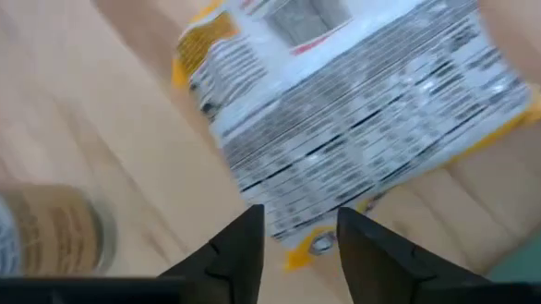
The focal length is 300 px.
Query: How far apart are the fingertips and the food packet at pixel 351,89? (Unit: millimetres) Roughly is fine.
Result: Around 49 millimeters to the food packet at pixel 351,89.
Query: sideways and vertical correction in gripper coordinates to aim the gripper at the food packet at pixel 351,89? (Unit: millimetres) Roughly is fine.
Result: In the end effector's frame, pointing the fingers straight at the food packet at pixel 351,89 calls for a shift of 16 millimeters to the right and 45 millimeters up.
